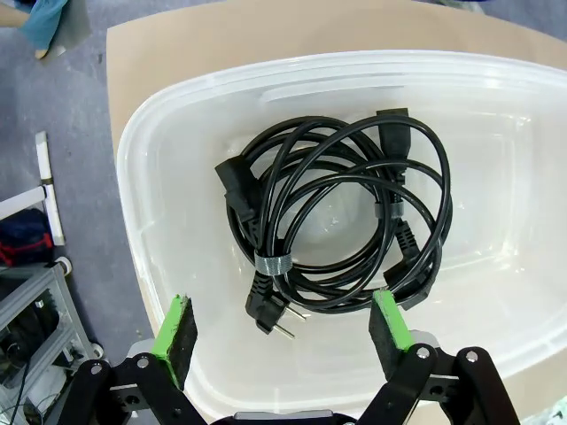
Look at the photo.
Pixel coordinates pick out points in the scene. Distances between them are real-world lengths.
pixel x=186, y=42 distance from pixel x=46, y=20: 122.9 cm.
measured depth of pixel x=303, y=119: 21.0 cm.
sensor-to-pixel x=46, y=20 distance: 83.4 cm.
depth to pixel x=334, y=184: 20.0 cm.
pixel x=186, y=42 distance to camera: 22.0 cm.
pixel x=526, y=253 observed depth: 25.3 cm.
